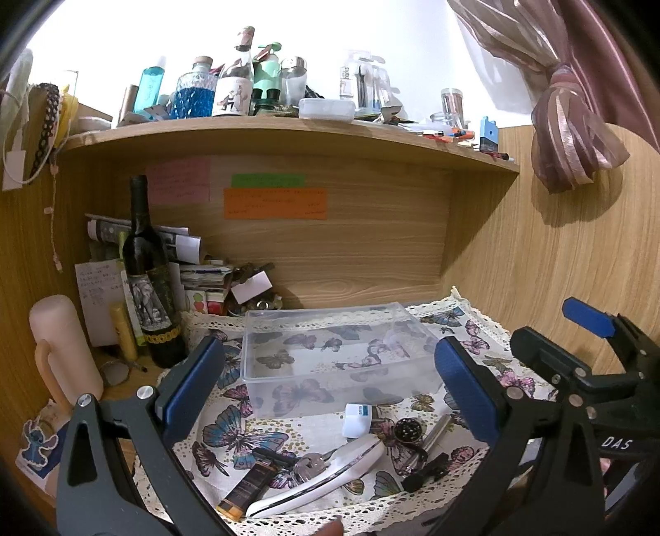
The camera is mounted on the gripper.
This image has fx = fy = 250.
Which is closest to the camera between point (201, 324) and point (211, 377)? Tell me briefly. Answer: Between point (201, 324) and point (211, 377), the one more in the foreground is point (211, 377).
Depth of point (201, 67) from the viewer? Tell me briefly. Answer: The distance from the camera to point (201, 67) is 23.3 centimetres.
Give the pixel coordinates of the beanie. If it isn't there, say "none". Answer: none
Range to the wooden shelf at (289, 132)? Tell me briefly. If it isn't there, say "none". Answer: The z-distance from the camera to the wooden shelf at (289, 132) is 26.9 centimetres.
